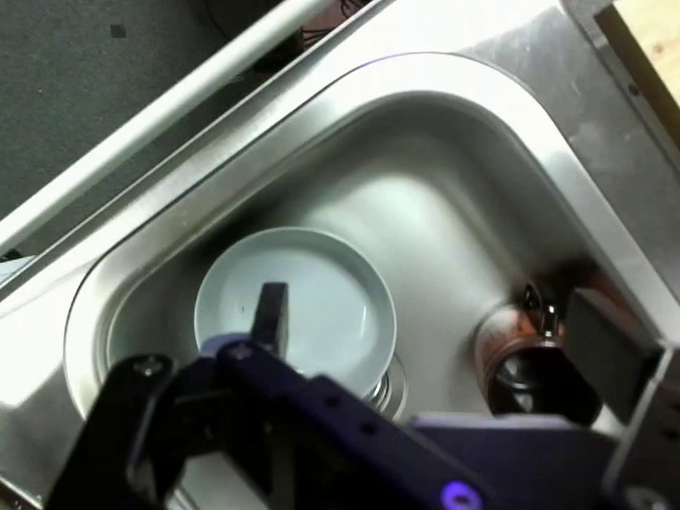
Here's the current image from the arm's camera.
Prompt: How far apart, point to point, are the pale round bowl near (316, 297) and pixel (472, 198)? Tell me briefly.
Response: Straight line: 6.9 in.

Prompt: Would you say the pale round bowl near (316, 297) sits under 27 in away from the camera? Answer yes or no.
Response: yes

Prompt: camera to the cup near (511, 354) distance pls
Answer in a sentence.
Response: The depth is 17.3 in.

Prompt: How far does pixel (472, 198) lie from the point of view of this shot? Tell me briefly.
Response: Depth: 19.4 in.

Prompt: I'd like the distance from the camera to pixel (386, 159). Tell me briefly.
Response: 19.1 in.

Prompt: Farther one, pixel (671, 407) or pixel (524, 90)? Tell me briefly.
Response: pixel (524, 90)

Prompt: From this vantage point, how far off is pixel (579, 111)? Tell me briefly.
Response: About 13.6 in.

